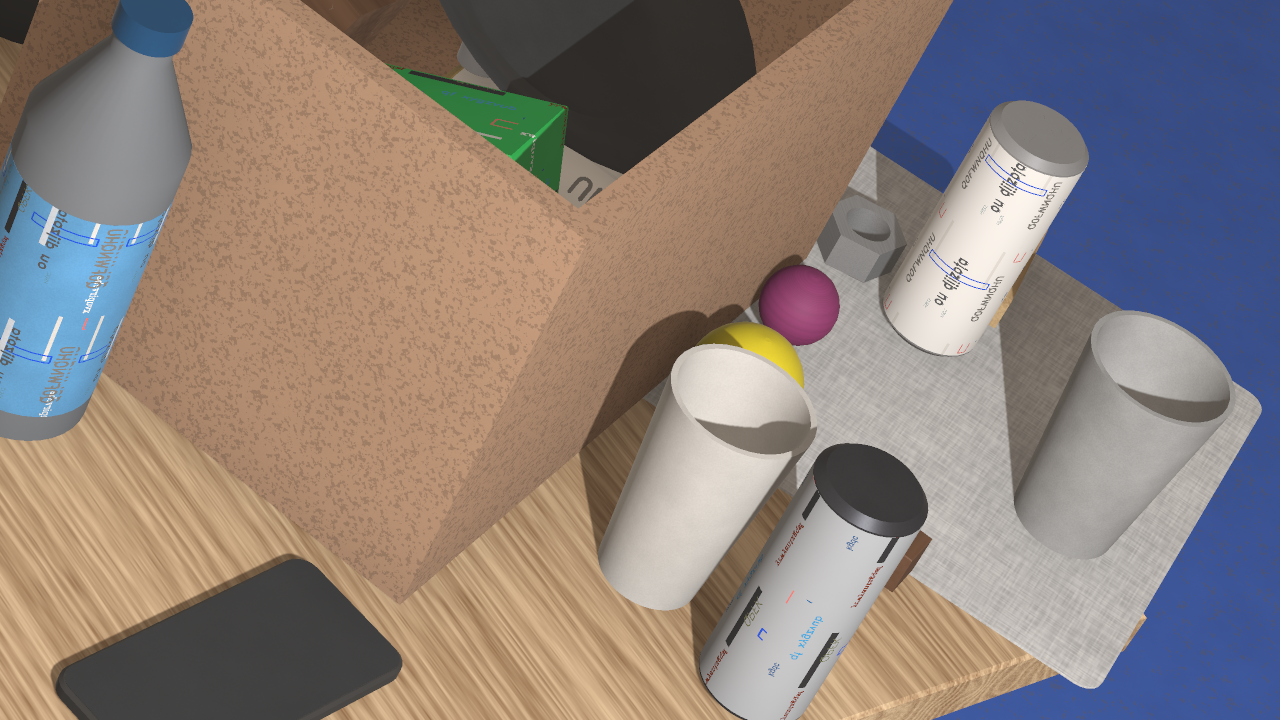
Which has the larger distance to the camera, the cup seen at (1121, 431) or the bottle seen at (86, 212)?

the cup

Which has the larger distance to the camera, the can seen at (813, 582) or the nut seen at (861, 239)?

the nut

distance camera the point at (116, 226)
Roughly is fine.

roughly 1.5 meters

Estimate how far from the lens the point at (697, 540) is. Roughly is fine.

roughly 1.6 meters

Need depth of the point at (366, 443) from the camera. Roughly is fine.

roughly 1.6 meters

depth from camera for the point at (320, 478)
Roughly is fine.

roughly 1.6 meters

